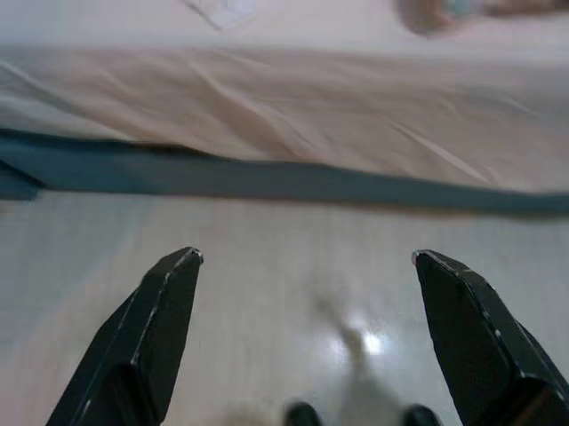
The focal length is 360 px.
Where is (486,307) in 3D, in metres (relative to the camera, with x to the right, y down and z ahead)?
(0.042, 0.020, 0.076)

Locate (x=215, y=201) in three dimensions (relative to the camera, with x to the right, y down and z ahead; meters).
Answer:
(-0.170, -0.028, 0.842)

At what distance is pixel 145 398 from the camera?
69 mm

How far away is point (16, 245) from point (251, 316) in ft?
1.903

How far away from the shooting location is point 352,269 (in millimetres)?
758

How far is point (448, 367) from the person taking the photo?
0.287 ft

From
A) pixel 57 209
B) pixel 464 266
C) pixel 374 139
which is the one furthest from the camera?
pixel 57 209

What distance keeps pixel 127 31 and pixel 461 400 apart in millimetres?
484

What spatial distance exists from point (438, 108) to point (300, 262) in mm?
416

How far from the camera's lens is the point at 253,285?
0.740 meters

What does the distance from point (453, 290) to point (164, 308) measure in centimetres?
6.8

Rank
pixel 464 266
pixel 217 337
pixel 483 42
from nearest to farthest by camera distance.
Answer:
pixel 464 266, pixel 483 42, pixel 217 337

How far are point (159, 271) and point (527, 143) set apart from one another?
0.595 meters

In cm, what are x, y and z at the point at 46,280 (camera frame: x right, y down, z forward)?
(-54.4, 15.1, 80.7)

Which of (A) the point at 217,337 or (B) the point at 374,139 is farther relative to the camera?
(A) the point at 217,337

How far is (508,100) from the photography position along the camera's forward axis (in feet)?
1.522

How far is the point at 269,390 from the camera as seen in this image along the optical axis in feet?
2.132

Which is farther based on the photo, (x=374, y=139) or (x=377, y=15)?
(x=374, y=139)

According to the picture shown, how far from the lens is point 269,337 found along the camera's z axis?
691 millimetres

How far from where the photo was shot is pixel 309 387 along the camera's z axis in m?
0.653

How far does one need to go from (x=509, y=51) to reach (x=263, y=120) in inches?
12.15

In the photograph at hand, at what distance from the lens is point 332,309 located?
2.355ft

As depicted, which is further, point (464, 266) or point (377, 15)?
point (377, 15)
